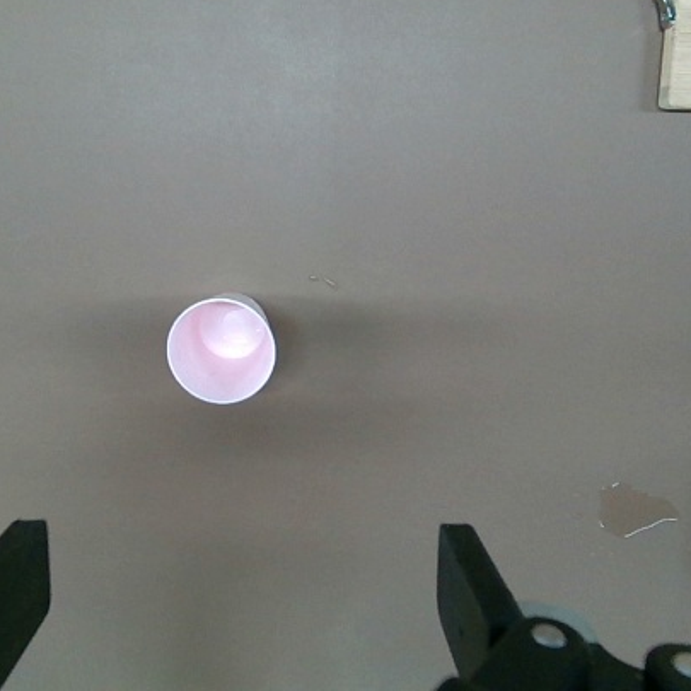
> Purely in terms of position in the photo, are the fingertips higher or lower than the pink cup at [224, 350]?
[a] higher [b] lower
[b] lower
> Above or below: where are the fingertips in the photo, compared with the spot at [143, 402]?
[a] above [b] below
[b] below
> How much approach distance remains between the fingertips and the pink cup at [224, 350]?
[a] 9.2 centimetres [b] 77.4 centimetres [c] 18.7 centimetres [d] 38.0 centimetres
[d] 38.0 centimetres
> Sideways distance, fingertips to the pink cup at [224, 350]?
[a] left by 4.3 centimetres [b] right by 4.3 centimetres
[a] left by 4.3 centimetres
